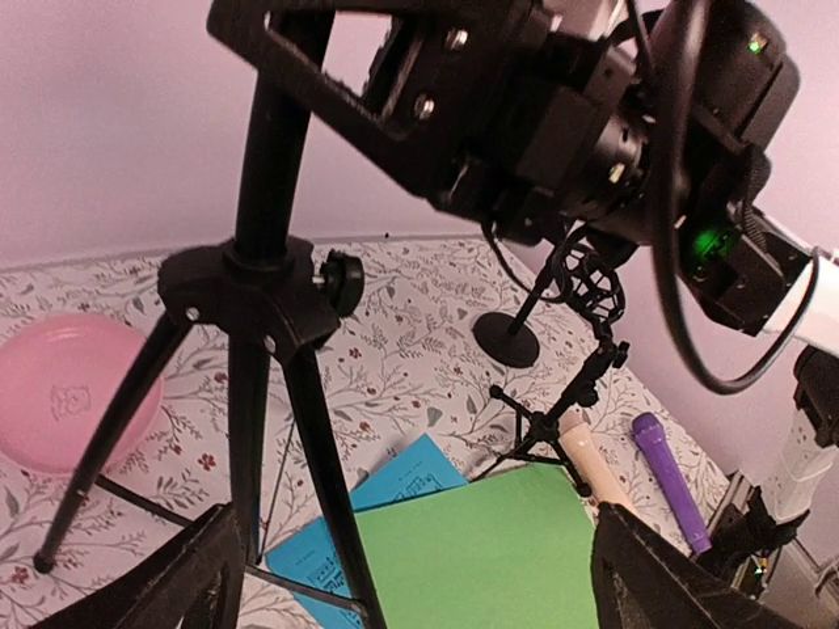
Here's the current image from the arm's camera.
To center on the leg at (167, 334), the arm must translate left.
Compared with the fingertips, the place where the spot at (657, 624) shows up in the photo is lower.
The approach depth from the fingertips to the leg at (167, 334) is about 7.0 cm.
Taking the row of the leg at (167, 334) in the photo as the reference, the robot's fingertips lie below it.
